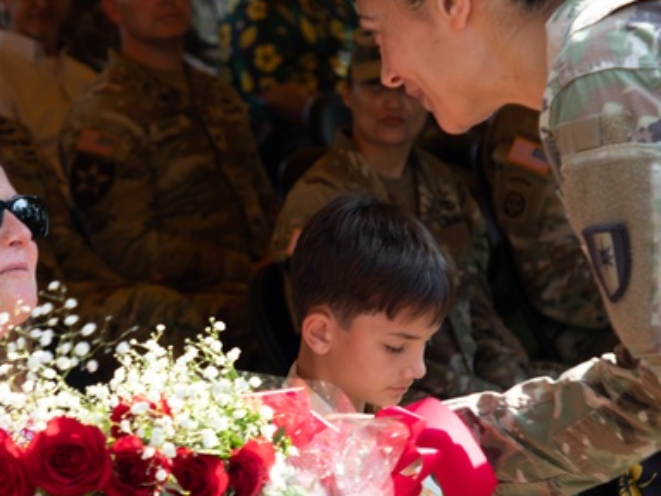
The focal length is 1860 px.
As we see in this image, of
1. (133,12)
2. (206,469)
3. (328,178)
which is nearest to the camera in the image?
(206,469)

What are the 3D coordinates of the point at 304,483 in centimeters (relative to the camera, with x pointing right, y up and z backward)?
(-3, -29, -233)

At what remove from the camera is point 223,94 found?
7.19 meters

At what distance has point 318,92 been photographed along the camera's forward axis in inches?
352

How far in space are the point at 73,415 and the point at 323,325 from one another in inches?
48.9

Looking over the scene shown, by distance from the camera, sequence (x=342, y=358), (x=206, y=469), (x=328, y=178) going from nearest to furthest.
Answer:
(x=206, y=469) → (x=342, y=358) → (x=328, y=178)

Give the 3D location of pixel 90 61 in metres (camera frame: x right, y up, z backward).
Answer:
(-1.20, 0.93, -9.32)

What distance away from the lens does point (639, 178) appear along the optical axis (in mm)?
2197

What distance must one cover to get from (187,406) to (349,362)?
123 centimetres

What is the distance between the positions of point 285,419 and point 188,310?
3.17 metres

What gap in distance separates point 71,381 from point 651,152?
1.94m

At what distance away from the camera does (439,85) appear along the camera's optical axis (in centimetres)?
254

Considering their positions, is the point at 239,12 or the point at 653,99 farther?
the point at 239,12

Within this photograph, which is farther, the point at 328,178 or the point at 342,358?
the point at 328,178

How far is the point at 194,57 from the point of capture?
34.4 feet

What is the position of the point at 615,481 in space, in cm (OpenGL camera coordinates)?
(66, -54, -439)

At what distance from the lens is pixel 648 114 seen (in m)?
2.22

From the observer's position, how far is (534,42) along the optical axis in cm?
246

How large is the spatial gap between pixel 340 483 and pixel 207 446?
8.8 inches

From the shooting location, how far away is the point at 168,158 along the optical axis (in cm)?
655

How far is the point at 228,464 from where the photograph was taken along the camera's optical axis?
2.22 meters

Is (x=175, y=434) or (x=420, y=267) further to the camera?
(x=420, y=267)

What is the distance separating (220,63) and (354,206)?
6.10 m
